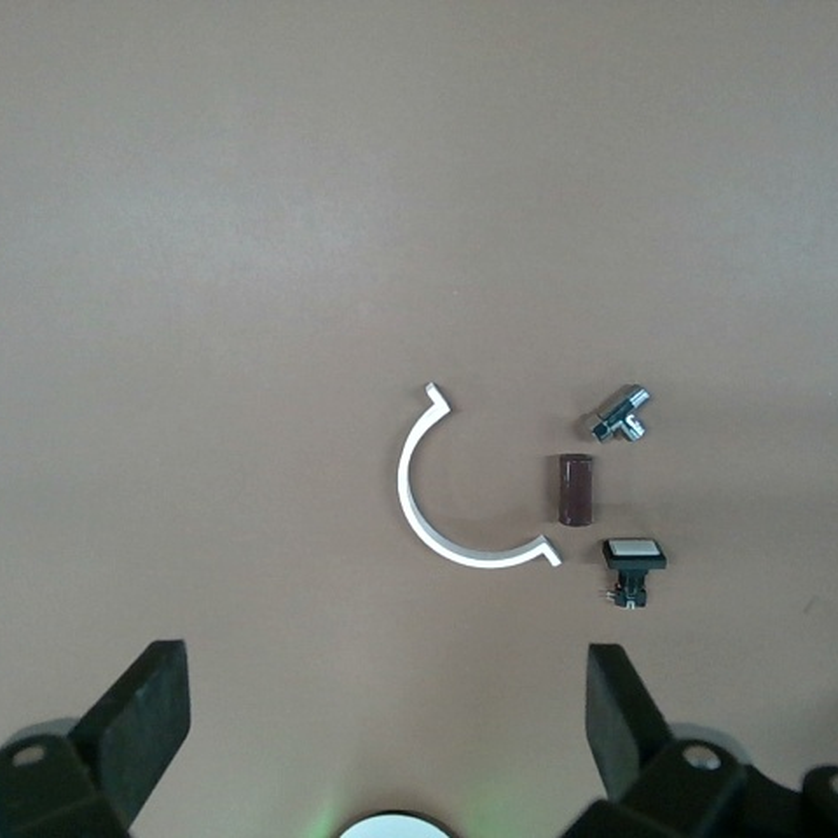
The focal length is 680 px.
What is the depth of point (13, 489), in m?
0.652
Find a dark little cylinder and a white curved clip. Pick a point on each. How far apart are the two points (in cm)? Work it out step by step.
Dark little cylinder: at (576, 467), depth: about 59.5 cm
White curved clip: at (522, 554), depth: about 61.9 cm
Offset across the image: about 9.2 cm
Depth offset = 61.9 - 59.5 = 2.4 cm
Distance = sqrt(offset across the image^2 + depth offset^2) = sqrt(9.2^2 + 2.4^2) = 9.5 cm
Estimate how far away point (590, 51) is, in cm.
55.8
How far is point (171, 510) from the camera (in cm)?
64.8
